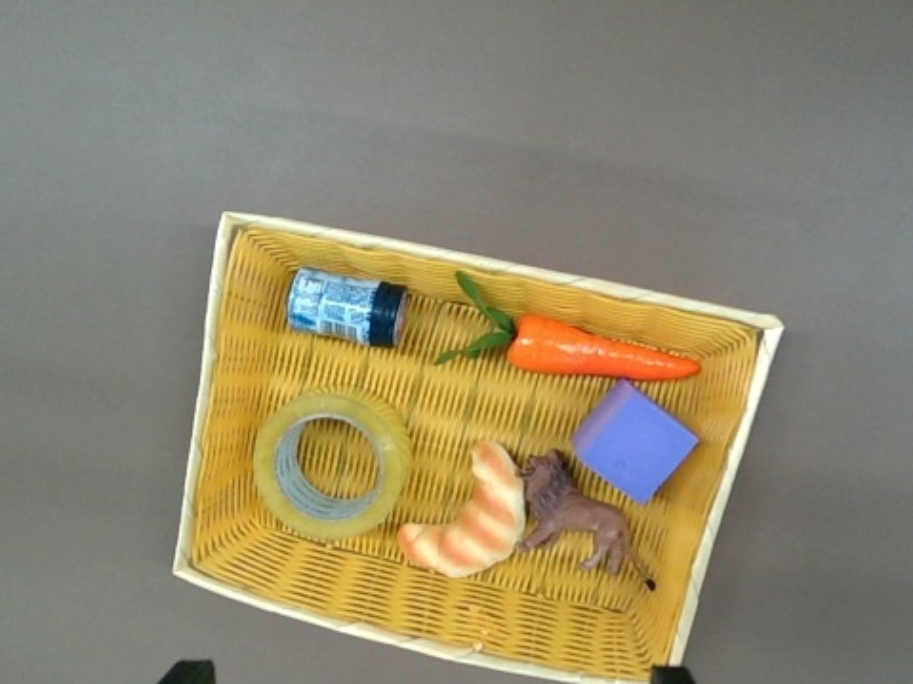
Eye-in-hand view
camera depth of the tape @ (324, 517) (cm): 55.4
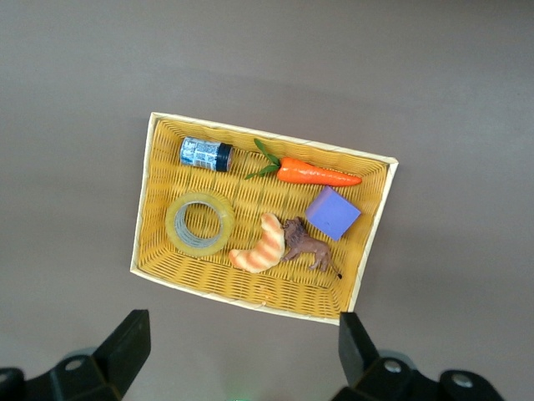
camera depth of the tape @ (197, 246) (cm): 55.2
